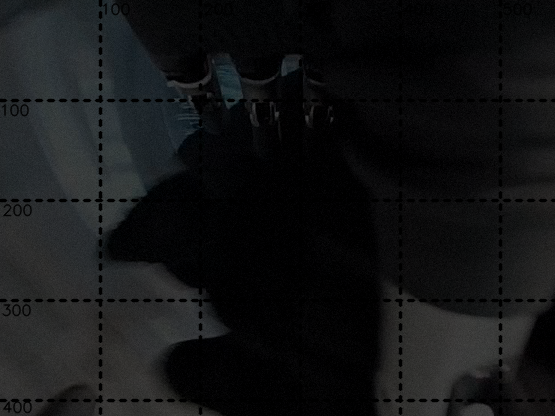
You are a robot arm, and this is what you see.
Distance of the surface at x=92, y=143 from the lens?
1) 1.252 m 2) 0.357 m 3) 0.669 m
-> 2
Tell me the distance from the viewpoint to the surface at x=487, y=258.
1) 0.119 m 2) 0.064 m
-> 2
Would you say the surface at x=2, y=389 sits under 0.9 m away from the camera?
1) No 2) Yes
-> 2
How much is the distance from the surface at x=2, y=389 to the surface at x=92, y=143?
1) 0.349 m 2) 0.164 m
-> 1
